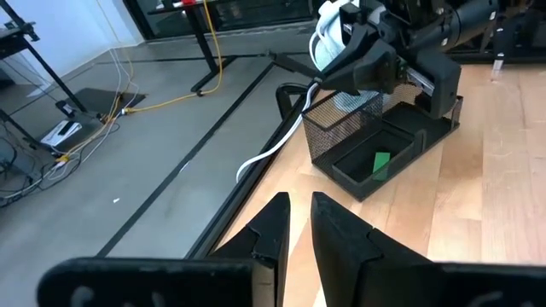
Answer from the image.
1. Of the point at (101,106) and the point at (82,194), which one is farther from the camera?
point at (101,106)
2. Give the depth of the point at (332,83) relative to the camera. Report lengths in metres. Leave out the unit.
0.31
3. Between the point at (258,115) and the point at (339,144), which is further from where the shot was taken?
point at (258,115)
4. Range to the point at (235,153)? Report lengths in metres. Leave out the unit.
1.89
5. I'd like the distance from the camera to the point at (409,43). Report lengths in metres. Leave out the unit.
0.29
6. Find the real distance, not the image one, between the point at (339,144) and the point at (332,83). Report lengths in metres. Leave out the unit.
0.13
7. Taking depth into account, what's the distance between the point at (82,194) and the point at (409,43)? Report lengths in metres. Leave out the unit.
2.33
